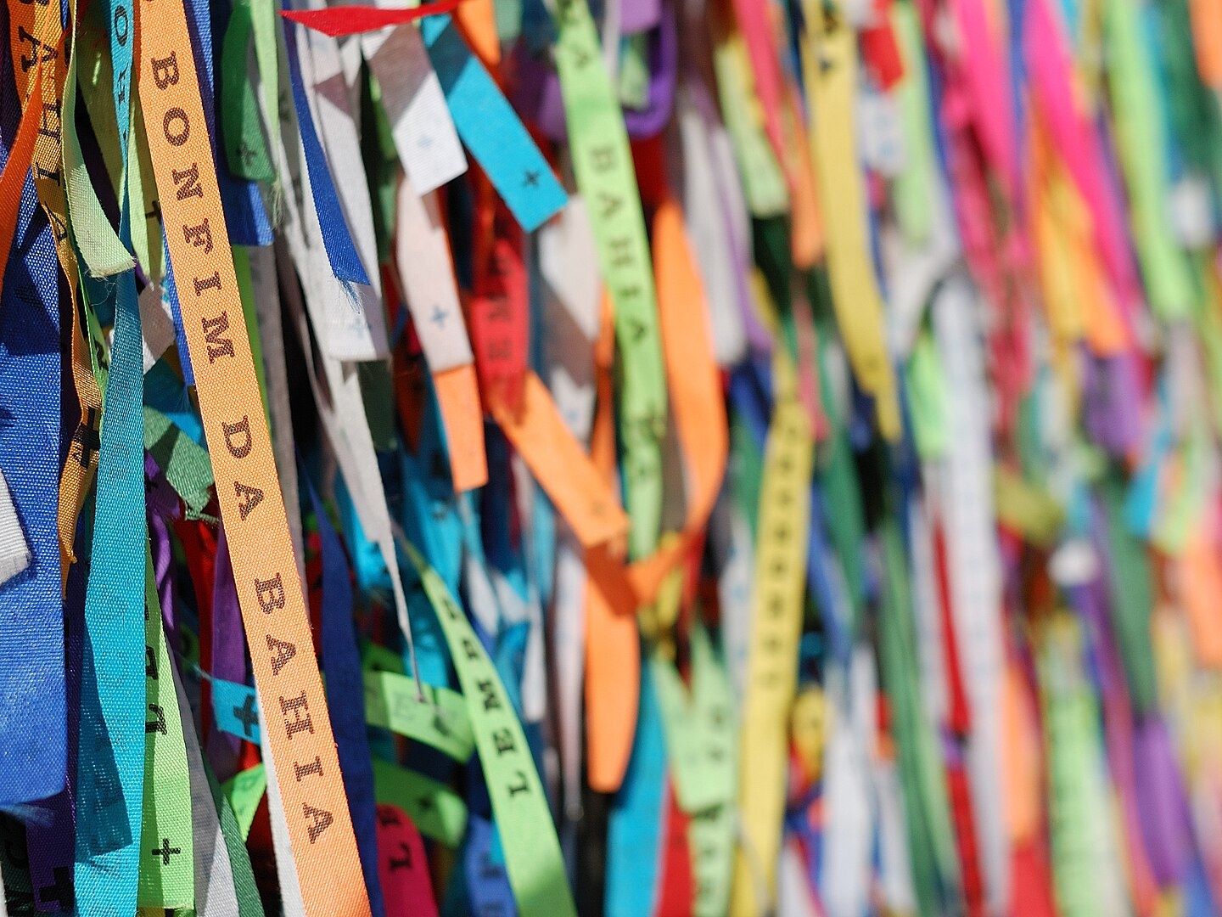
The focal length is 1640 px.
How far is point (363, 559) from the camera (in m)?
0.61
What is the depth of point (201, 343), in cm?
53.0
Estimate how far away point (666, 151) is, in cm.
71.7
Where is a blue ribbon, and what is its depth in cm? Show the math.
Position in the image: (322, 178)
Opposite edges: (285, 5), (349, 281)
Apparent span = sqrt((349 - 285)^2 + (281 - 5)^2) = 283 px
Real span ≈ 9.5 cm
Depth = focal length * real span / apparent span = 1640 * 9.5 / 283 = 55.1 cm
